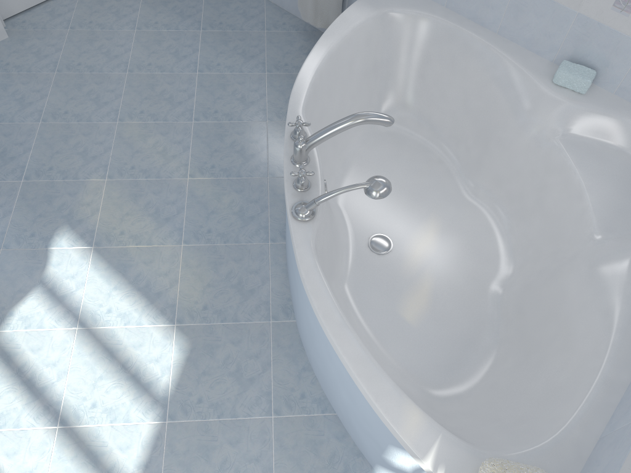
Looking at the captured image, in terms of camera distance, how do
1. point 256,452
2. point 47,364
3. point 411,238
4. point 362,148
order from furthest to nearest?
point 362,148, point 411,238, point 47,364, point 256,452

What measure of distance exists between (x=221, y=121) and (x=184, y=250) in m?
0.70

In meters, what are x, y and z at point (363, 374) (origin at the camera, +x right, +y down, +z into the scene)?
(0.12, 0.35, 1.38)

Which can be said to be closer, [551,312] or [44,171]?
[551,312]

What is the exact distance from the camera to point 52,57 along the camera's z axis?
2658 millimetres

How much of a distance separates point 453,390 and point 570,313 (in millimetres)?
444

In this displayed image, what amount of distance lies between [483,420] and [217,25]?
231 centimetres

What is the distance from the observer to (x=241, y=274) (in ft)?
6.68

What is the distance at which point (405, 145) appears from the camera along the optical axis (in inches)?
95.2

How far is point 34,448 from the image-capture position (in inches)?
65.3

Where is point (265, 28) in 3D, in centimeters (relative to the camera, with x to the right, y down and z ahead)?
(-26, -109, 288)

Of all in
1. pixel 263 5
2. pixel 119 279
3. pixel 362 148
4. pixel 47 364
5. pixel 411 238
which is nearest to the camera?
pixel 47 364

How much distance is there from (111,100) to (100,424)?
148cm

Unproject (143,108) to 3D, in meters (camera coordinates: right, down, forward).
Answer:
(-0.79, -0.59, 2.50)

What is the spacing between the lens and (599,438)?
132cm

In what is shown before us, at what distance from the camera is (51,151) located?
7.62 ft

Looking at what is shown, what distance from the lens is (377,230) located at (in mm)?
2154

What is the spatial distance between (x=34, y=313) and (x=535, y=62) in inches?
81.5

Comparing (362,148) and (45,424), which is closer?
(45,424)

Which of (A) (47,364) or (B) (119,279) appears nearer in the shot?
(A) (47,364)

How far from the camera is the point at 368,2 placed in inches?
90.0

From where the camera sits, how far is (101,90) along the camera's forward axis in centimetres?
255

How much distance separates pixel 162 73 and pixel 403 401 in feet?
6.56
